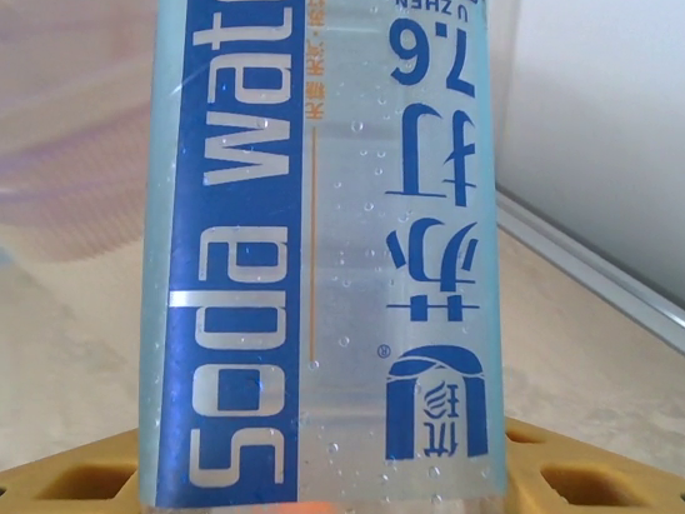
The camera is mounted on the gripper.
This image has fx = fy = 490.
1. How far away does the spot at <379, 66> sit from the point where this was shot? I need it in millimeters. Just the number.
63
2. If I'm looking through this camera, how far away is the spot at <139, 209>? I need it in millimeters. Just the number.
287
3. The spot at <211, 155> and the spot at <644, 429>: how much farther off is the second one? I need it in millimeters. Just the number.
322
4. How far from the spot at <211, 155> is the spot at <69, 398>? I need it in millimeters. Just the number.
494
